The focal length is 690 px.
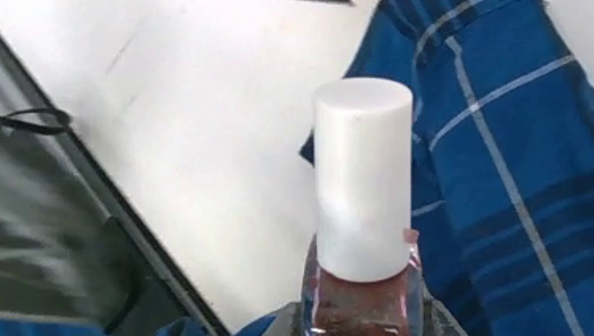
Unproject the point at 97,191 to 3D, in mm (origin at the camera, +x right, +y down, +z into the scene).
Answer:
(-128, 17, 466)

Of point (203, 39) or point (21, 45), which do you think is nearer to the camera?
point (203, 39)

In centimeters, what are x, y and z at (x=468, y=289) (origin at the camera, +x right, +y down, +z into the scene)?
(7.2, 5.1, 27.9)

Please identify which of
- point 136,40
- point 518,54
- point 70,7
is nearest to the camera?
point 518,54

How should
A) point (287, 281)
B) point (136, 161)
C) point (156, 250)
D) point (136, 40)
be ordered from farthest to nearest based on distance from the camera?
point (136, 40) → point (136, 161) → point (156, 250) → point (287, 281)

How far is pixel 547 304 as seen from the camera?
9.17 inches

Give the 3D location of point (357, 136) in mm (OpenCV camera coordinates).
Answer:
(9, -5, 101)

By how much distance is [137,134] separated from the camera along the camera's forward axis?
0.47 meters

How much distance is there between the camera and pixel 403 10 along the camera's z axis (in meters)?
0.31

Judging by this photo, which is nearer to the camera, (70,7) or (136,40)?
(136,40)

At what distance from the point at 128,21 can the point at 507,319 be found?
1.210ft

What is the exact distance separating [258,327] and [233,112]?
0.19m

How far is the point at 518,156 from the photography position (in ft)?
0.84

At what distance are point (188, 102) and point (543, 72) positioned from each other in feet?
0.81

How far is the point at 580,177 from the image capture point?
246 mm

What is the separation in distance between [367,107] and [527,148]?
0.17 m

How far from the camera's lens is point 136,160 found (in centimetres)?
45.6

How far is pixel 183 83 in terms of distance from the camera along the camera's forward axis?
455 mm

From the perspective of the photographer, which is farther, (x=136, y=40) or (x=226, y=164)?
(x=136, y=40)

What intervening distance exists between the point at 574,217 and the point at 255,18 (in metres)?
0.26

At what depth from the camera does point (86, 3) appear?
54.9cm

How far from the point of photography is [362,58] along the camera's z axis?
0.34 meters

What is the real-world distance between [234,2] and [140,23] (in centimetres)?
8.5
